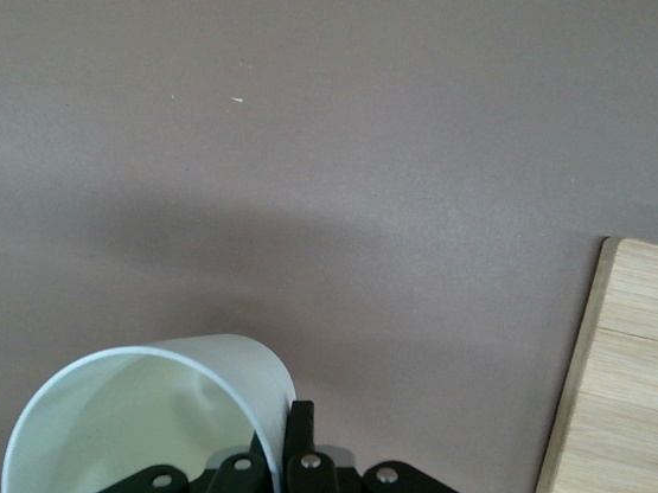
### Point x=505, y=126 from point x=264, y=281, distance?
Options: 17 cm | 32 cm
17 cm

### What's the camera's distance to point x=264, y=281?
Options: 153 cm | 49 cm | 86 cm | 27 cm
27 cm

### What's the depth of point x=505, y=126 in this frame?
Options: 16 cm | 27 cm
27 cm

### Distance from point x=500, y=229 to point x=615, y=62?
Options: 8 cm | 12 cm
12 cm

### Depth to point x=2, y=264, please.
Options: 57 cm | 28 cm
28 cm

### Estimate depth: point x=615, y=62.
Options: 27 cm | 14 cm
27 cm

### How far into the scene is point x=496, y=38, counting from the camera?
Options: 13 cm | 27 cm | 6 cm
27 cm

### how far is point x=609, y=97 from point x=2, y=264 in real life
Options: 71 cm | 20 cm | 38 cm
38 cm

